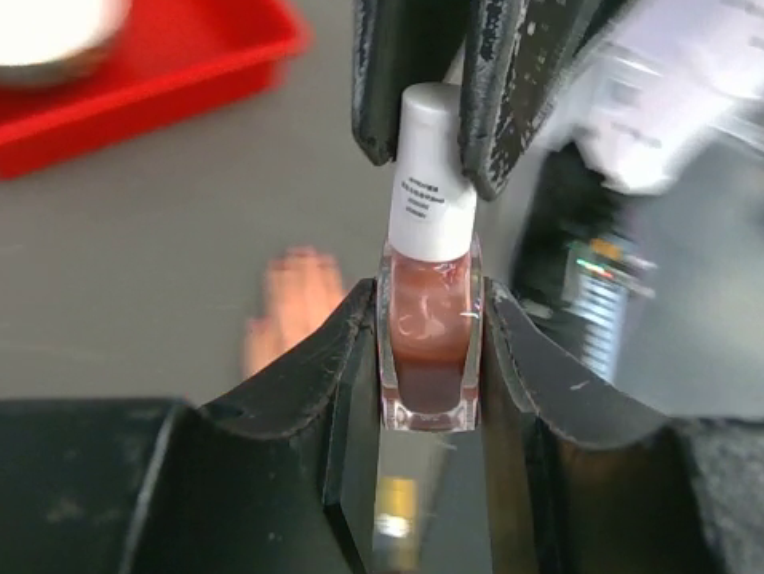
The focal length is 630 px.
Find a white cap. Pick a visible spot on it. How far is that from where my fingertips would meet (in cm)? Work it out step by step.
Where the fingertips would meet: at (430, 294), depth ≈ 14.9 cm
White cap: at (435, 200), depth ≈ 11.1 cm
Forward = object depth - fingertip depth = 11.1 - 14.9 = -3.8 cm
Right of the fingertips ≈ 0.1 cm
Down from the fingertips ≈ -2.1 cm
Distance = √(forward² + right² + down²) = √((-3.8)² + 0.1² + (-2.1)²) = 4.3 cm
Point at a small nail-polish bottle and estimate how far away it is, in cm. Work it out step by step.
Location: (430, 269)
Edge pixels: (383, 255), (477, 258)
Apparent size = √((477 - 383)² + (258 - 255)²) = 94 px
Actual size ≈ 1.8 cm
Depth = focal length × actual size / apparent size = 630 × 1.8 / 94 = 12.1 cm
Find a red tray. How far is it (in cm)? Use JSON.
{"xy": [211, 29], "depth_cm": 62.5}
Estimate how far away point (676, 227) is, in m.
0.69
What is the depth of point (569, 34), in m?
0.11
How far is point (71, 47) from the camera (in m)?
0.49
